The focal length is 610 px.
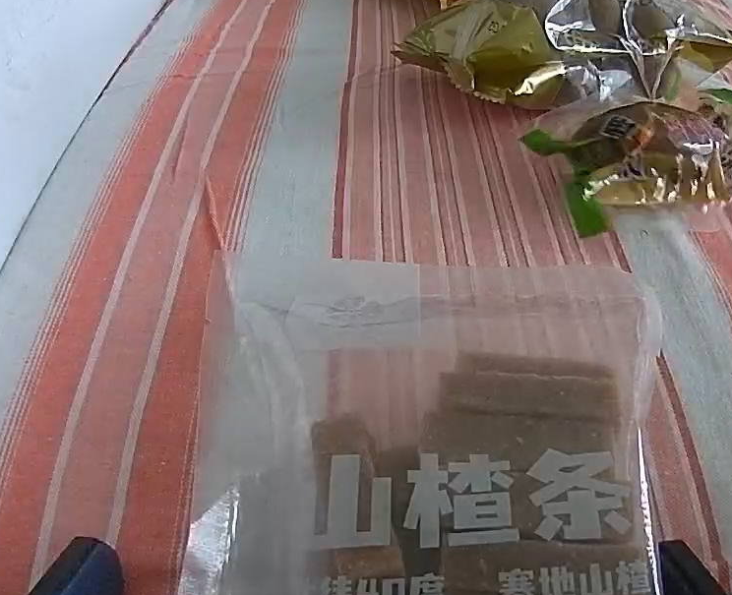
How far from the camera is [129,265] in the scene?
0.172 m

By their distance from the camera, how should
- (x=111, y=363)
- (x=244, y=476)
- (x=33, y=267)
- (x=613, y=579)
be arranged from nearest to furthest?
(x=613, y=579)
(x=244, y=476)
(x=111, y=363)
(x=33, y=267)

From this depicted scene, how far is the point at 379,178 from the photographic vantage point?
197mm

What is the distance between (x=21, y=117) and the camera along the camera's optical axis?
0.181 metres

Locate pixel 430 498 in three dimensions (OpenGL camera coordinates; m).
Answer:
(0.011, -0.034, -0.098)

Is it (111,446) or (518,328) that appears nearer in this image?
(111,446)

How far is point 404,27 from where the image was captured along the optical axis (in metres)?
0.286

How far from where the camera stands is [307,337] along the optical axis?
0.491 ft

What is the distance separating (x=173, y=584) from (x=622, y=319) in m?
0.129

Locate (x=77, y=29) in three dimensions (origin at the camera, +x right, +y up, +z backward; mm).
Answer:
(-121, 117, -219)

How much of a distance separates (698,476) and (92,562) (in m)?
0.133

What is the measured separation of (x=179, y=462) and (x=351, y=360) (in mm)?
46

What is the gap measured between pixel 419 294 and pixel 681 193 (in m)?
0.099

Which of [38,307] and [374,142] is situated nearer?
[38,307]

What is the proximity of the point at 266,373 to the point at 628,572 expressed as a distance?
3.68 inches

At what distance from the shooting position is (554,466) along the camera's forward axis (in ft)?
0.321

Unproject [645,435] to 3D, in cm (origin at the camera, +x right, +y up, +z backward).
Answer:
(6.7, -3.1, -13.1)

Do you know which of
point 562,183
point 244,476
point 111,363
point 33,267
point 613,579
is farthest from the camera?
point 562,183

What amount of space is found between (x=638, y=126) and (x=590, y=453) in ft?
0.406

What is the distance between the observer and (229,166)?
204 millimetres

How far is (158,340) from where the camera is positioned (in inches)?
5.98

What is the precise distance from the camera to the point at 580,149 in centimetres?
18.4

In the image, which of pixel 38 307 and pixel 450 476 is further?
pixel 38 307
